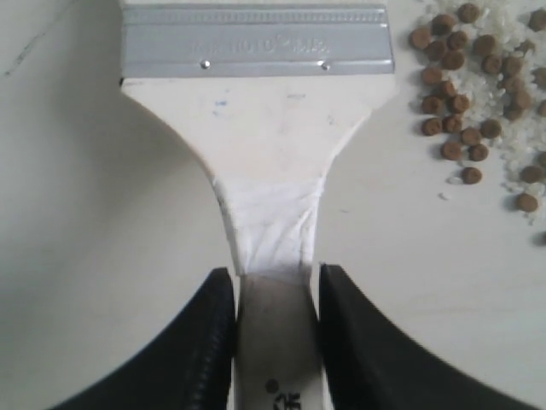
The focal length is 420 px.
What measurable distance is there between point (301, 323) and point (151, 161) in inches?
4.25

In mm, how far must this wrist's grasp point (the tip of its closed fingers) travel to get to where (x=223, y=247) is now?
72

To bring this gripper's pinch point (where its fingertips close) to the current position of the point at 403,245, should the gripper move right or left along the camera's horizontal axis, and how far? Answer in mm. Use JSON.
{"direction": "right", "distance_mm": 56}

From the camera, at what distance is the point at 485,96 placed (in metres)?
0.170

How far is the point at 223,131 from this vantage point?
0.112 meters

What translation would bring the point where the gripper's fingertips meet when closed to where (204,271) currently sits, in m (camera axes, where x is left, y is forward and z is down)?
(0.032, 0.070, 0.007)

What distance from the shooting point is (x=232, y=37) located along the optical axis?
0.381ft

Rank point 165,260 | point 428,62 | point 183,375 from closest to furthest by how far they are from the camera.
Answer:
point 183,375, point 428,62, point 165,260

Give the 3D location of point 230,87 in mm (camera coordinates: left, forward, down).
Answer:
(11, 114, -27)

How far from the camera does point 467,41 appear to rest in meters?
0.167

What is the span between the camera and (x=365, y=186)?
0.180m

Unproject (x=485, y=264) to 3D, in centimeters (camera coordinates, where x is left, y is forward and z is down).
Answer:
(-9.3, 18.4, 3.4)

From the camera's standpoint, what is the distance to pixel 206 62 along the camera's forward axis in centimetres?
11.4

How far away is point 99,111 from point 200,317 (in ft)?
0.399

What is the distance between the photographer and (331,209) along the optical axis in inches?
7.18

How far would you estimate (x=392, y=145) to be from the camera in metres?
0.176

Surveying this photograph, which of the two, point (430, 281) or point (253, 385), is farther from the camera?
point (430, 281)

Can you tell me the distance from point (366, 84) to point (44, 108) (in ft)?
0.450

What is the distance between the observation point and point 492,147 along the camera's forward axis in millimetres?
175

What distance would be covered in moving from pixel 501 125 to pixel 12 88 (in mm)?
203

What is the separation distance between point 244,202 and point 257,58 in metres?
0.040

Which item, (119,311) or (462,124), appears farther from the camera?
(119,311)

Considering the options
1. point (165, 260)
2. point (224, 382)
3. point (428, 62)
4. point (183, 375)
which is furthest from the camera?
point (165, 260)

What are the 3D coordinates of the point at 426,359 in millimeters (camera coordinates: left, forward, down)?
(-26, 72, 29)

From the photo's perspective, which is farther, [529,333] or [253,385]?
[529,333]

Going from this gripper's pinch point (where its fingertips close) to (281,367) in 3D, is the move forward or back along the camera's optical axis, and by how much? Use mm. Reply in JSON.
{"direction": "back", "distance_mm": 20}

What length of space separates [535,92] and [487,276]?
0.258 ft
